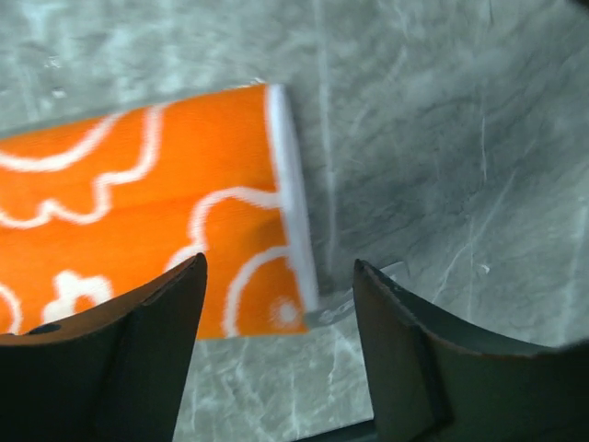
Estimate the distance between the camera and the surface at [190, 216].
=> Approximately 18 centimeters.
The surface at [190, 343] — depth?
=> About 13 centimeters.
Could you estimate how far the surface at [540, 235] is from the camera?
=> The surface at [540, 235] sits about 18 centimeters away.
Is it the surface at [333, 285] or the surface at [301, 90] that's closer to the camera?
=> That would be the surface at [301, 90].
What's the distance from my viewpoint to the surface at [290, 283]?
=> That's 18 centimeters.
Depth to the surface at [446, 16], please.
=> Somewhere near 16 centimeters.
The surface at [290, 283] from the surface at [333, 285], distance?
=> Around 3 centimeters.
